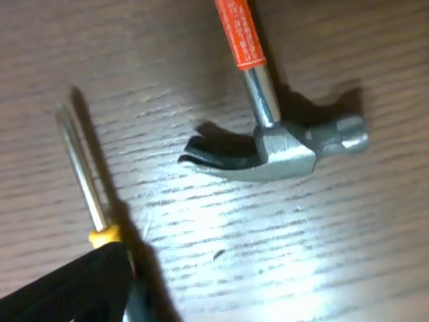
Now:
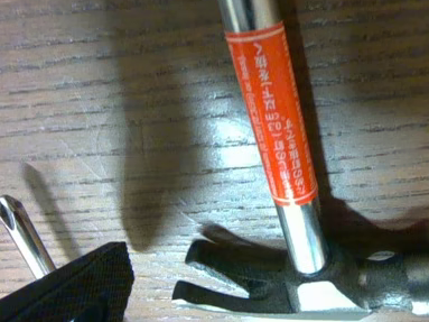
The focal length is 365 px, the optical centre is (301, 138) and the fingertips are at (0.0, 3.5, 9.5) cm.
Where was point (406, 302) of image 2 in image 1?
[339, 146]
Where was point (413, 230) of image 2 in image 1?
[340, 104]
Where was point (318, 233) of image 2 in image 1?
[273, 96]
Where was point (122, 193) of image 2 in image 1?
[139, 102]
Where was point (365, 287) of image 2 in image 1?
[311, 140]
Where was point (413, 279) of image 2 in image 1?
[341, 128]
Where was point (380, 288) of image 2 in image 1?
[321, 140]
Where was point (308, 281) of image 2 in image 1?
[270, 131]
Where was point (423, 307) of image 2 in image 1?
[350, 143]
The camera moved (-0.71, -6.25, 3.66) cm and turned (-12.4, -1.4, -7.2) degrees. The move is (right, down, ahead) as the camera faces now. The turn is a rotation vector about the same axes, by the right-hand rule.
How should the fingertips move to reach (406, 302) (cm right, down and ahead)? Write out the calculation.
In image 1: (339, 146)
Lens distortion: small
With the camera's turn undone = (339, 146) rotated by (12.4, 1.4, 7.2) degrees = (353, 72)
Shift in y = 72 - 302 = -230 px
Pixels from centre = 72 - 138 = -66 px
Depth = (focal length × move down - pixels from centre × move ahead) / shift = (365 × (-6.25) - (-66) × 3.66) / (-230) = (-2281.25 - (-241.56)) / (-230) = -2039.69 / (-230) = 8.9 cm
Right of the camera = (x - centre x) × depth / focal length = (406 - 301) × 8.9 / 365 = 2.6 cm
Down from the camera = (y - centre y) × depth / focal length = (302 - 138) × 8.9 / 365 = 4.0 cm
Offset = (right, down, depth) - fingertips = (2.6, 4.0, 8.9) - (0.0, 3.5, 9.5) = (2.6, 0.5, -0.6) cm
Between the fingers? maybe
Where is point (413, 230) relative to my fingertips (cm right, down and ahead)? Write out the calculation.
In image 1: (340, 104)
Lens distortion: small
With the camera's turn undone = (340, 104) rotated by (12.4, 1.4, 7.2) degrees = (360, 27)
Shift in y = 27 - 230 = -203 px
Pixels from centre = 27 - 138 = -111 px
Depth = (focal length × move down - pixels from centre × move ahead) / shift = (365 × (-6.25) - (-111) × 3.66) / (-203) = (-2281.25 - (-406.26)) / (-203) = -1874.99 / (-203) = 9.2 cm
Right of the camera = (x - centre x) × depth / focal length = (413 - 301) × 9.2 / 365 = 2.8 cm
Down from the camera = (y - centre y) × depth / focal length = (230 - 138) × 9.2 / 365 = 2.3 cm
Offset = (right, down, depth) - fingertips = (2.8, 2.3, 9.2) - (0.0, 3.5, 9.5) = (2.8, -1.2, -0.3) cm
Between the fingers? maybe
